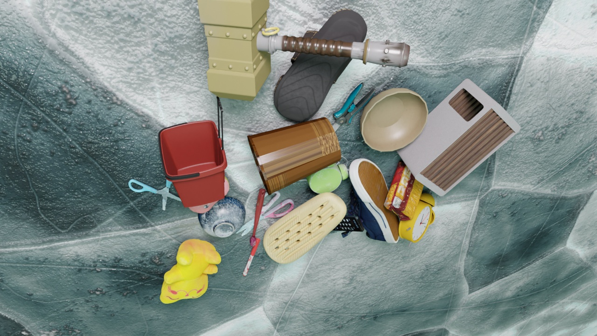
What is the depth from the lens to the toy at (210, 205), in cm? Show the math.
Edge pixels: (192, 211), (228, 180)
True span parallel to the image plane ≈ 10.6 cm
Apparent span = √((228 − 192)² + (211 − 180)²) = 48 px
Focal length ≈ 430 px
Distance from the camera = focal length × true span / apparent span = 430 × 10.6 / 48 = 95.0 cm
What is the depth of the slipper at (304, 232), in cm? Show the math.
Edge pixels: (267, 254), (342, 199)
True span parallel to the image plane ≈ 23.1 cm
Apparent span = √((342 − 267)² + (254 − 199)²) = 93 px
Distance from the camera = focal length × true span / apparent span = 430 × 23.1 / 93 = 106.8 cm
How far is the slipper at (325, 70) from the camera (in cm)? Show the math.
Edge pixels: (352, 10), (283, 117)
True span parallel to the image plane ≈ 24.4 cm
Apparent span = √((352 − 283)² + (117 − 10)²) = 127 px
Distance from the camera = focal length × true span / apparent span = 430 × 24.4 / 127 = 82.6 cm
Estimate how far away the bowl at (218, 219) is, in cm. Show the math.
Edge pixels: (204, 230), (244, 205)
True span parallel to the image plane ≈ 11.2 cm
Apparent span = √((244 − 204)² + (230 − 205)²) = 47 px
Distance from the camera = focal length × true span / apparent span = 430 × 11.2 / 47 = 102.5 cm
